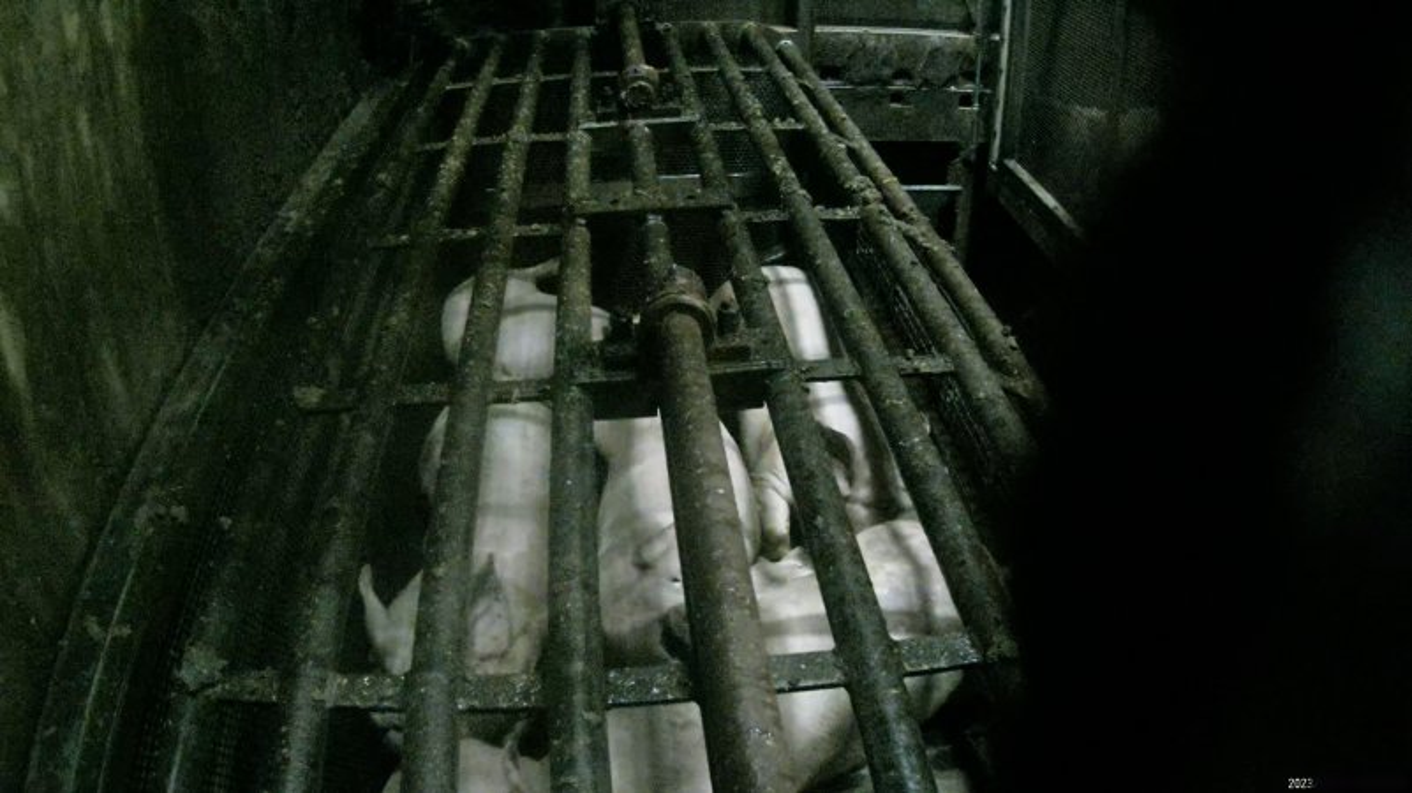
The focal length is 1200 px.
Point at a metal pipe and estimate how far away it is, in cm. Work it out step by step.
Location: (885, 395)
Opposite edges: (711, 25), (1012, 686)
Apparent size = sqrt((1012 - 711)^2 + (686 - 25)^2) = 726 px
Real size ≈ 115.2 cm
Distance from the camera = focal length * real size / apparent size = 1200 * 115.2 / 726 = 190.4 cm
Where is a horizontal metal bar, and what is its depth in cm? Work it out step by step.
Location: (616, 682)
Opposite edges: (207, 696), (982, 661)
Apparent size = sqrt((982 - 207)^2 + (696 - 661)^2) = 776 px
Real size ≈ 101.6 cm
Distance from the camera = focal length * real size / apparent size = 1200 * 101.6 / 776 = 157.1 cm
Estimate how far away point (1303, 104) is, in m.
1.18
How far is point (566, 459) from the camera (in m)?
1.89
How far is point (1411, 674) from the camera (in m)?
1.09
